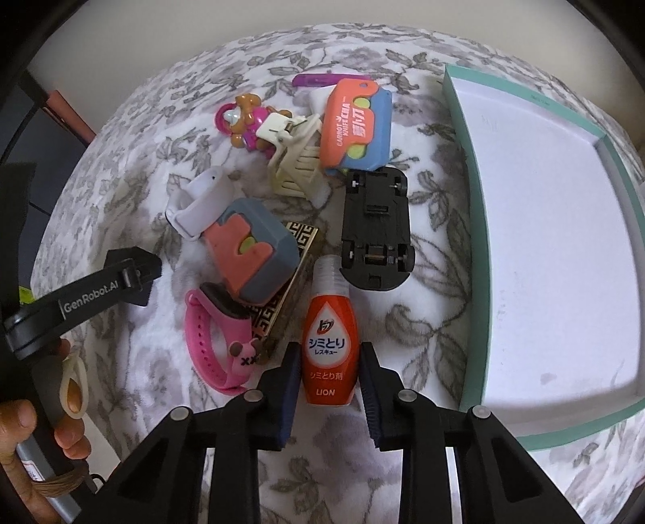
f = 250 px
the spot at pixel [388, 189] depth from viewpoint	0.12 m
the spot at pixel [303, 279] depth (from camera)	0.14 m
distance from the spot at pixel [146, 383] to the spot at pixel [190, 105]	0.34 m
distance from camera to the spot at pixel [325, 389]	0.10 m
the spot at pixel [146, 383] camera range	0.14 m
